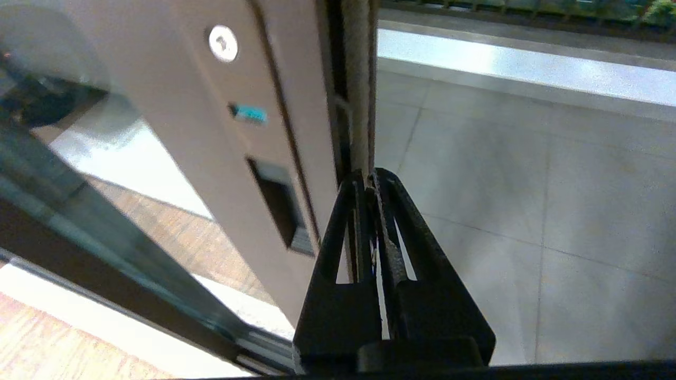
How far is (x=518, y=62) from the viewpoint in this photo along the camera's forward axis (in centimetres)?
156.0

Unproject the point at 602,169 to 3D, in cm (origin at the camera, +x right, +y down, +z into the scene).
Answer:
(100.1, -8.6, 129.4)

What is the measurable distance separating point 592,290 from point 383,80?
1.22m

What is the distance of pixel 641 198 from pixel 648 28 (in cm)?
73.2

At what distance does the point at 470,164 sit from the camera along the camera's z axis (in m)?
1.38

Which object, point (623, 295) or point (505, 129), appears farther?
point (505, 129)

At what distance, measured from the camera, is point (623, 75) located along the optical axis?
4.619 ft

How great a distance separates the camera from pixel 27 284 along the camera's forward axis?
121.3 cm

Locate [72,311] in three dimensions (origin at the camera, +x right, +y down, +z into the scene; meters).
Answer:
(-0.917, 0.407, 1.145)

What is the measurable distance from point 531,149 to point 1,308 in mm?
2056

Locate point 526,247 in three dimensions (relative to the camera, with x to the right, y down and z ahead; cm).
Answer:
(64.1, 19.4, 117.4)

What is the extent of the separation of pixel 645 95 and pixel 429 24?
964mm

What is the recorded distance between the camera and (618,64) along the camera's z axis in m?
1.39

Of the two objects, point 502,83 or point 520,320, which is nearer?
point 520,320

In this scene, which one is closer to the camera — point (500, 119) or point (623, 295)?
point (623, 295)

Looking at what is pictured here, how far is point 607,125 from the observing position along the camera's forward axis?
1386mm

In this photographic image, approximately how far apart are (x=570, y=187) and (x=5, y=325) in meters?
2.06

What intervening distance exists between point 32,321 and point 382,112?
1549 mm

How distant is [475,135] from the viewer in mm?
1452

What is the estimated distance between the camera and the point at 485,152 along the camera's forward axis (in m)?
1.40

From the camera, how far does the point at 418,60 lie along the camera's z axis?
1695mm
